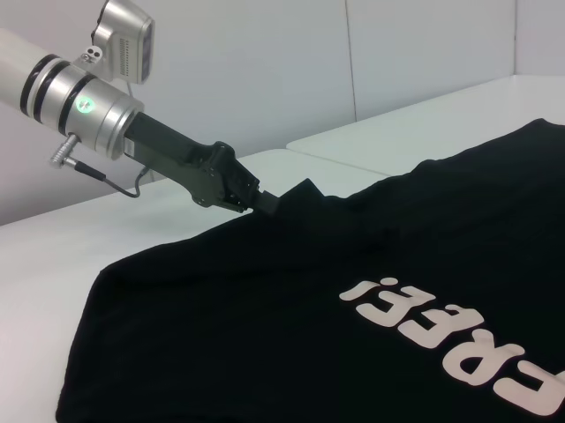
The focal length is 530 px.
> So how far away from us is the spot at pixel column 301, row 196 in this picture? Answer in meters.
0.512 meters
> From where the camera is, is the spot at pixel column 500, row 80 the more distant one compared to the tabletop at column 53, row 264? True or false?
true
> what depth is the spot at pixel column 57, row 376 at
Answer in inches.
15.1 inches
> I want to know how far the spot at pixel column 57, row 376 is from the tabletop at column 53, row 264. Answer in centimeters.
21.2 centimeters
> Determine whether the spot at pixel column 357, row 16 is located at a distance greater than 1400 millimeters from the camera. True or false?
false
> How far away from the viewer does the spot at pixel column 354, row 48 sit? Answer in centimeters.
96.7 centimeters
